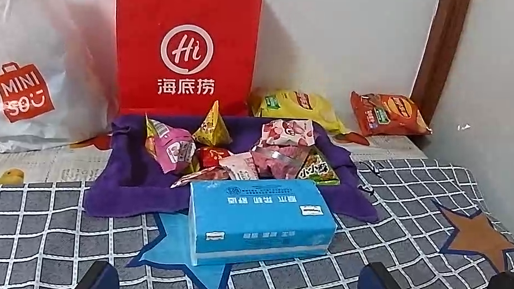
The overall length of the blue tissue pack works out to 16.0 cm.
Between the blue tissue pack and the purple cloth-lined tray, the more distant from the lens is the purple cloth-lined tray.
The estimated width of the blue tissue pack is 9.2 cm.
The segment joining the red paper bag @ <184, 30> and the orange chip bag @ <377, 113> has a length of 44.4 cm.
